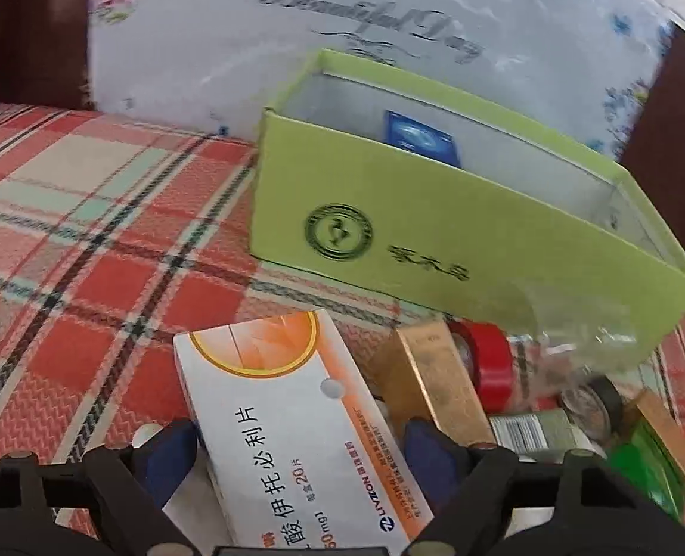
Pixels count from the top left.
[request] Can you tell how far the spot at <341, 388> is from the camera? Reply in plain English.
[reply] The camera sees the spot at <341, 388> at a depth of 149 millimeters.
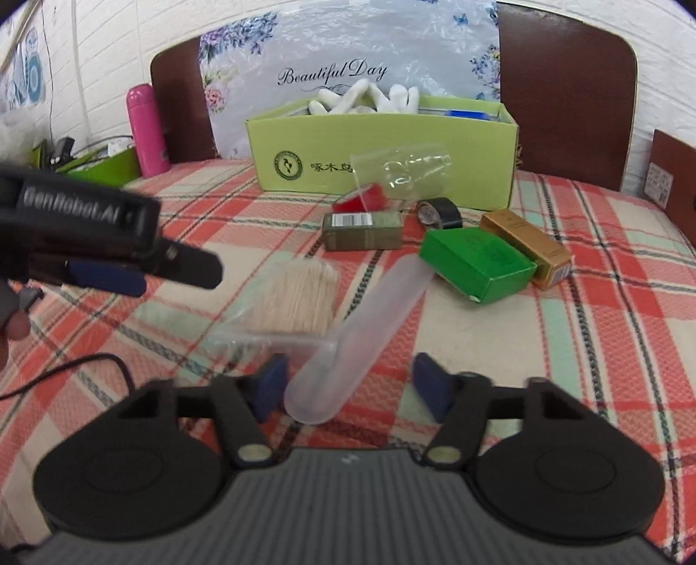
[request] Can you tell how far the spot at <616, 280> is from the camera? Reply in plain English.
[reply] The camera sees the spot at <616, 280> at a depth of 197 millimeters.
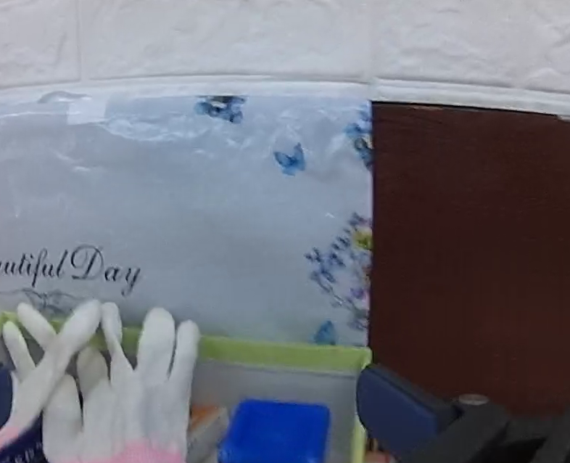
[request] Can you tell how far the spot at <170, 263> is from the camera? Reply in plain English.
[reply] The camera sees the spot at <170, 263> at a depth of 356 millimeters.
